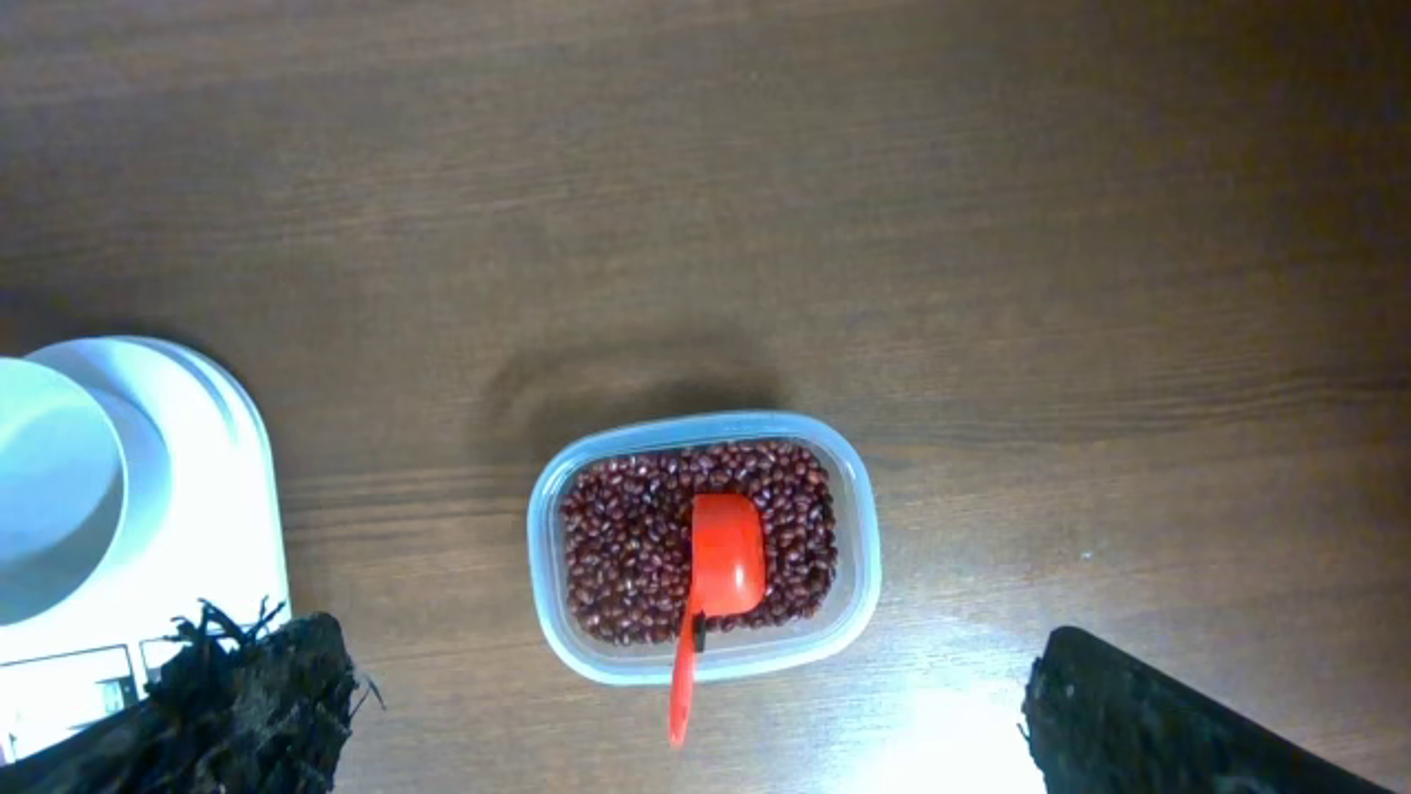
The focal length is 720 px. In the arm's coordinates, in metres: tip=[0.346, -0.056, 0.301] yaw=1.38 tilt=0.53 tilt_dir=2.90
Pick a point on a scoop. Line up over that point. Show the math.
Scoop: pixel (728, 530)
Spot straight below the gripper: (685, 520)
Gap right in the picture ≈ 0.020 m
Gap up in the picture ≈ -0.003 m
Picture right, in the arm's axes = (cos(yaw), sin(yaw)) = (cos(1.38), sin(1.38)) = (0.190, 0.982)
Picture up, in the arm's axes = (-sin(yaw), cos(yaw)) = (-0.982, 0.190)
Move = gap right × picture right + gap up × picture up = 0.020 × (0.190, 0.982) + (-0.003) × (-0.982, 0.190) = (0.007, 0.019) m
Goal = tip + move = (0.346, -0.056) + (0.007, 0.019) = (0.353, -0.037) m
Length of the move = √(0.007² + 0.019²) = 0.02025 m
Lined up already (within 0.02 m)? 0.02025 ≥ 0.02, so no
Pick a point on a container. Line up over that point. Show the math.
Container: pixel (752, 651)
Spot straight below the gripper: (685, 520)
Gap right in the picture ≈ 0.032 m
Gap up in the picture ≈ -0.059 m
Picture right, in the arm's axes = (cos(yaw), sin(yaw)) = (cos(1.38), sin(1.38)) = (0.190, 0.982)
Picture up, in the arm's axes = (-sin(yaw), cos(yaw)) = (-0.982, 0.190)
Move = gap right × picture right + gap up × picture up = 0.032 × (0.190, 0.982) + (-0.059) × (-0.982, 0.190) = (0.064, 0.020) m
Goal = tip + move = (0.346, -0.056) + (0.064, 0.020) = (0.410, -0.036) m
Length of the move = √(0.064² + 0.020²) = 0.067 m
Lined up already (within 0.02 m)? 0.067 ≥ 0.02, so no
